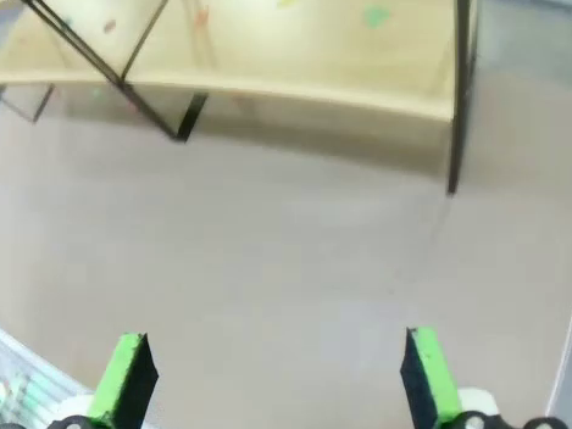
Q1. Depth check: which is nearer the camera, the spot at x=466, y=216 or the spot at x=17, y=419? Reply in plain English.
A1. Between the spot at x=466, y=216 and the spot at x=17, y=419, the one that comes first in depth is the spot at x=466, y=216.

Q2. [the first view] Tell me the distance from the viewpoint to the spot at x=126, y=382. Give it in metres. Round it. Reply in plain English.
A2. Measured from the camera, the spot at x=126, y=382 is 0.11 m away.

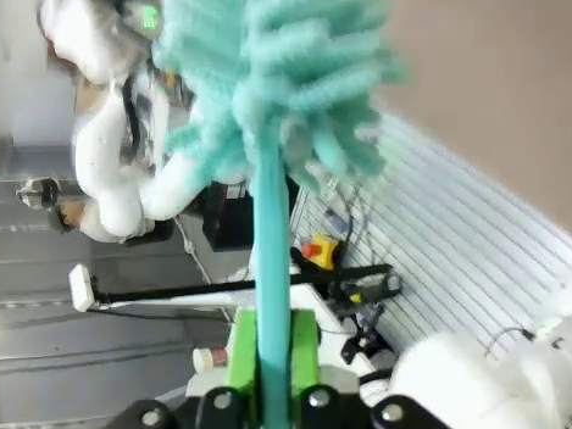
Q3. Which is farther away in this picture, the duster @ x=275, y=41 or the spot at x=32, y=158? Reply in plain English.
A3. For the duster @ x=275, y=41 versus the spot at x=32, y=158, the deeper object is the spot at x=32, y=158.

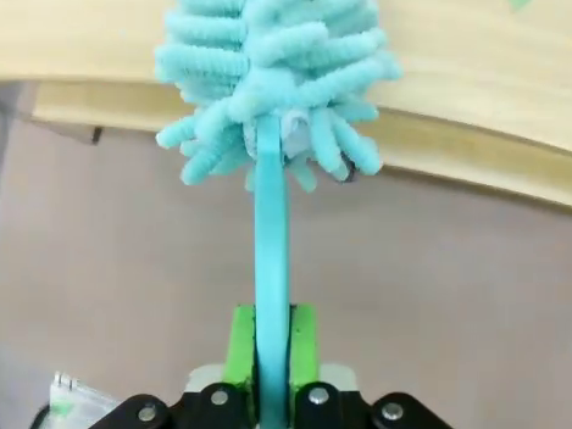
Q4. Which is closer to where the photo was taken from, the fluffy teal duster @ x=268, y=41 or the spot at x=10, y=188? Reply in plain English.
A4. Of the two, the fluffy teal duster @ x=268, y=41 and the spot at x=10, y=188, the one nearest the camera is the fluffy teal duster @ x=268, y=41.

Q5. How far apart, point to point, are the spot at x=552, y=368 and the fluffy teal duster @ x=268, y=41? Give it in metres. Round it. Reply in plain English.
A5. The straight-line distance between the spot at x=552, y=368 and the fluffy teal duster @ x=268, y=41 is 0.63 m.

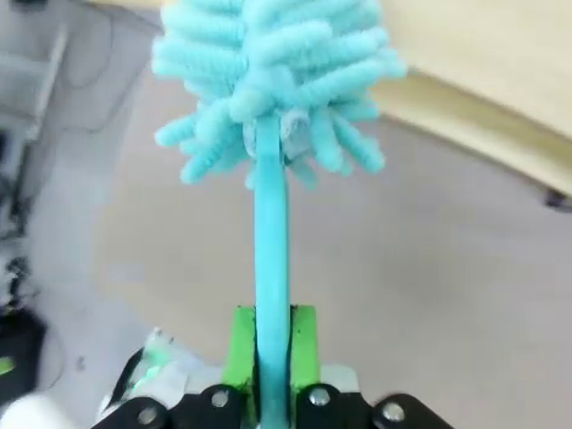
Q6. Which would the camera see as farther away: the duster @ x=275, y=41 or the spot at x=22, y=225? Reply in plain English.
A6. Out of the duster @ x=275, y=41 and the spot at x=22, y=225, the one further from the camera is the spot at x=22, y=225.

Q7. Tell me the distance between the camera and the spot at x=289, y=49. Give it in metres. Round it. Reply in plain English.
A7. In camera coordinates, the spot at x=289, y=49 has a depth of 0.12 m.

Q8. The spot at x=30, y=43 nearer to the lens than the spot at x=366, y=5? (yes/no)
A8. no

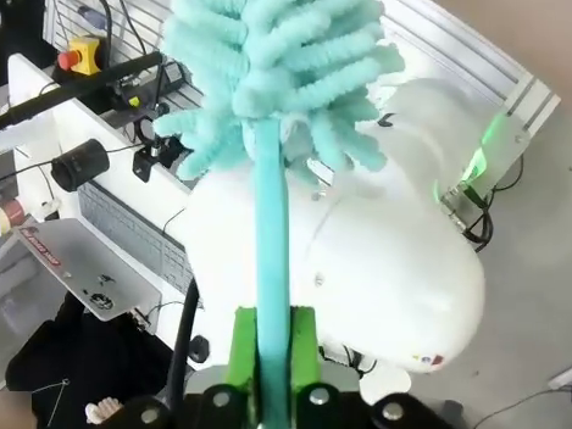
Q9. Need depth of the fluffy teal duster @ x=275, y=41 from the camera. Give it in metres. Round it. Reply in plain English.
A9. The fluffy teal duster @ x=275, y=41 lies at roughly 0.13 m from the camera.

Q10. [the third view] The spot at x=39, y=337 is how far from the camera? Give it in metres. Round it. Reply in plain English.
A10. Measured from the camera, the spot at x=39, y=337 is 0.66 m away.

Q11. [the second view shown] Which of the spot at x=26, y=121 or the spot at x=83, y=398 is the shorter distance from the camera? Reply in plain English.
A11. Checking the spot at x=26, y=121 against the spot at x=83, y=398, the one with less depth is the spot at x=83, y=398.

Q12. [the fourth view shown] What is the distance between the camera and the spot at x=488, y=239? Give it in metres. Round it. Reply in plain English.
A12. The scene depth at the spot at x=488, y=239 is 0.50 m.

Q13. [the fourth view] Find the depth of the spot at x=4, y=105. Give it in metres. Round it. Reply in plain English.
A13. Relative to the camera, the spot at x=4, y=105 sits at a depth of 2.03 m.

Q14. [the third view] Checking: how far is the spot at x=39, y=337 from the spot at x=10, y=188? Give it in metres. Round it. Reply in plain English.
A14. As the crow flies, the spot at x=39, y=337 to the spot at x=10, y=188 is 0.28 m.

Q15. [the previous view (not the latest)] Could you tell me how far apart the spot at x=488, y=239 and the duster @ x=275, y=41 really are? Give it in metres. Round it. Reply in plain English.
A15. Measured point to point, the spot at x=488, y=239 and the duster @ x=275, y=41 are 0.46 m apart.

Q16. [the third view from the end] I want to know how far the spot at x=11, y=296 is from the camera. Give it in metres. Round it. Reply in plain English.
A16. The spot at x=11, y=296 lies at roughly 0.68 m from the camera.

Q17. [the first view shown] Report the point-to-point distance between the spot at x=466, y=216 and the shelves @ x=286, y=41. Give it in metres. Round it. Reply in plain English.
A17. The distance separating the spot at x=466, y=216 and the shelves @ x=286, y=41 is roughly 0.29 m.

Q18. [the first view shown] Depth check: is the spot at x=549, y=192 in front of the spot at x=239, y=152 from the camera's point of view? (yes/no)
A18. yes

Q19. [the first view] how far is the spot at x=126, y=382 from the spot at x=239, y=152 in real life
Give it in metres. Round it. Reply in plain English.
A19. Going straight from the spot at x=239, y=152 to the spot at x=126, y=382 covers 0.53 m.

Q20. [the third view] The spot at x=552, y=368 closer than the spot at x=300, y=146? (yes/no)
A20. no

